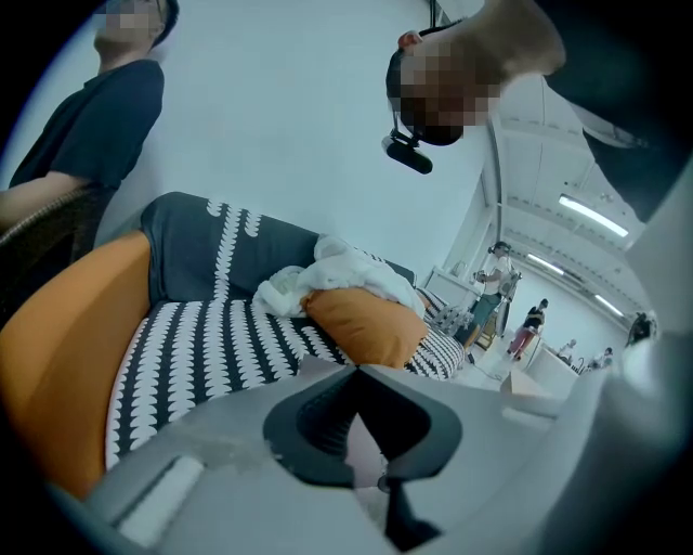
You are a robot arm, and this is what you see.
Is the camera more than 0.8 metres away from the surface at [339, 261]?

No.

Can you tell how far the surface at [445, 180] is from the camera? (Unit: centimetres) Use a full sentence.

The depth of the surface at [445, 180] is 108.1 centimetres.

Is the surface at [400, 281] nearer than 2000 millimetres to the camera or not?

Yes.

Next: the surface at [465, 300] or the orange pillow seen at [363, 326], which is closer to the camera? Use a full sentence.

Checking the surface at [465, 300] against the orange pillow seen at [363, 326], the one with less depth is the orange pillow seen at [363, 326].

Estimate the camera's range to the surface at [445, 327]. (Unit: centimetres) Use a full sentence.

The camera is separated from the surface at [445, 327] by 104.0 centimetres.

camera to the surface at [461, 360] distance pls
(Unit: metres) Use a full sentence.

Looking through the camera, the surface at [461, 360] is about 0.835 metres away.

